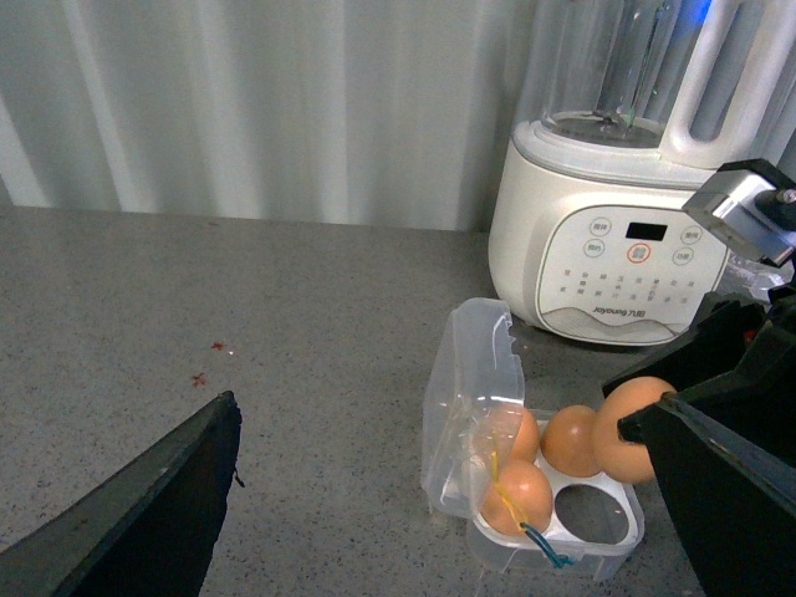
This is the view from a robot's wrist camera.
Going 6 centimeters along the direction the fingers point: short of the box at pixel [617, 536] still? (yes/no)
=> yes
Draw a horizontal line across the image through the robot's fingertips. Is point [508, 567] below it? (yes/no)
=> yes
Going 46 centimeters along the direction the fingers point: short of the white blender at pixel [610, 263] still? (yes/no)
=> no
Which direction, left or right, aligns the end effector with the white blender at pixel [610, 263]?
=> right
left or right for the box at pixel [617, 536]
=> right
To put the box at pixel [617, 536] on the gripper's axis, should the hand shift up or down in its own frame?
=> down
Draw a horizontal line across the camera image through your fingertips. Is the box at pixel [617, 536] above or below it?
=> below
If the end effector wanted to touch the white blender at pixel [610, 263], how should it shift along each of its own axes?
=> right 17.2 centimeters, down 10.9 centimeters, forward 30.4 centimeters
